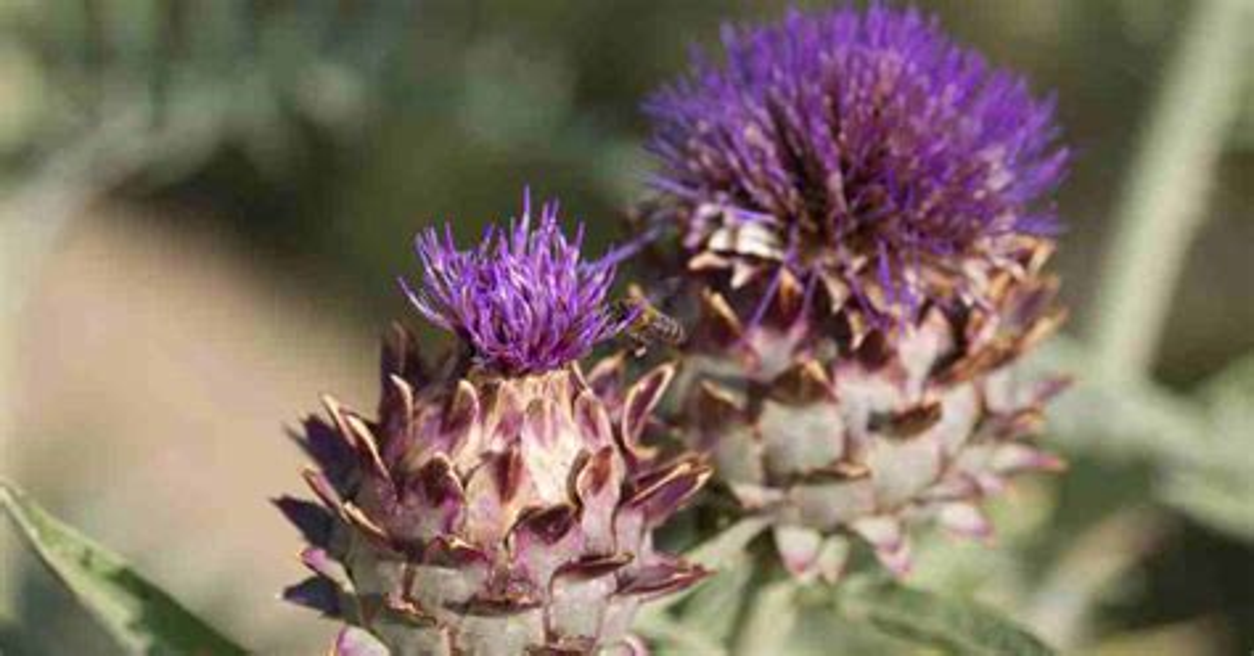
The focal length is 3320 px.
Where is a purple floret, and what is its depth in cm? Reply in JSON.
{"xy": [517, 294], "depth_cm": 51.8}
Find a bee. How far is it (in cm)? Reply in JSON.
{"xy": [646, 324], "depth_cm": 54.9}
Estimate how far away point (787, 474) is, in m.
0.57
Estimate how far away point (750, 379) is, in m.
0.58
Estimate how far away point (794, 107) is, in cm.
59.3
